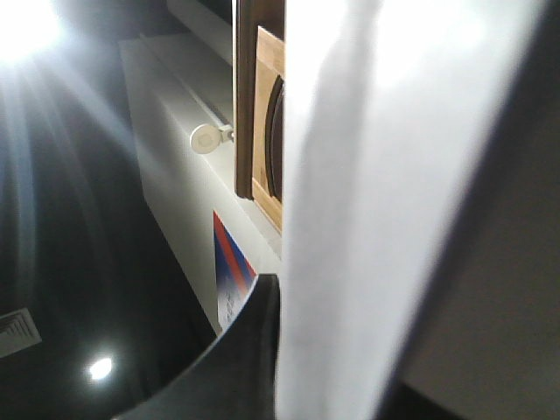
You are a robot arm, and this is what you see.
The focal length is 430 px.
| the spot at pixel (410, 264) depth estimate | 7cm |
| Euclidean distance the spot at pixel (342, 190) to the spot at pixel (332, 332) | 3cm |
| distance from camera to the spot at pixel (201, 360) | 8cm |
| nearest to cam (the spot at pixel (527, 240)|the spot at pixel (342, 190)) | The spot at pixel (342, 190) |
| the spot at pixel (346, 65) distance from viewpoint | 7cm |
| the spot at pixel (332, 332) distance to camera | 8cm |
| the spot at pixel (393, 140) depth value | 7cm |
